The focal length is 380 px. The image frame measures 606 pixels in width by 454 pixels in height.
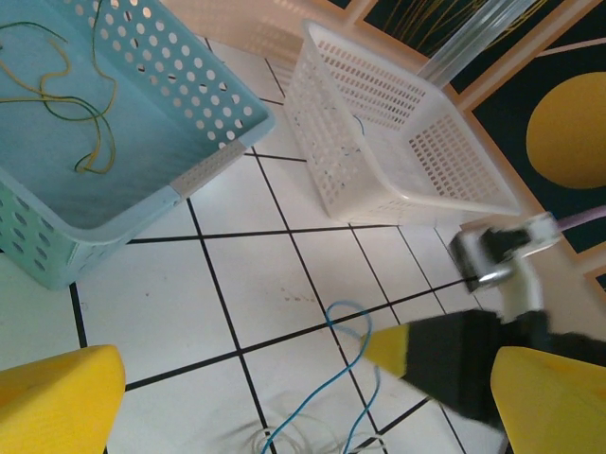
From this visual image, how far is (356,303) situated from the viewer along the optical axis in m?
0.386

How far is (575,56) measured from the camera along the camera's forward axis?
583mm

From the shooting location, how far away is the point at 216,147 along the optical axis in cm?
36.0

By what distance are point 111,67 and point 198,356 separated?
0.281 meters

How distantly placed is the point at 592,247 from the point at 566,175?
11.9 cm

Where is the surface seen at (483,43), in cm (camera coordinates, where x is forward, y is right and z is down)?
(66.8, 32.8, -33.4)

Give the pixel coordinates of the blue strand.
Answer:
(347, 304)

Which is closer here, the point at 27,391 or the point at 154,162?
the point at 27,391

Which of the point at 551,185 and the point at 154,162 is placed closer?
the point at 154,162

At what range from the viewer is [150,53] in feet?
1.107

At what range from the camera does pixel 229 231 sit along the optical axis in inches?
13.27

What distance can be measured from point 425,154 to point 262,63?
1.041ft

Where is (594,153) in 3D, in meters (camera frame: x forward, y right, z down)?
(0.571, 0.451, -0.116)

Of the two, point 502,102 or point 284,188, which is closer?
point 284,188

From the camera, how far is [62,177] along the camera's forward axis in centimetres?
26.7

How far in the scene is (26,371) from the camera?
2.99 inches

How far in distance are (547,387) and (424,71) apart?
0.757 m

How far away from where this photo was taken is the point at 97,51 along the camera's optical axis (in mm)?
351
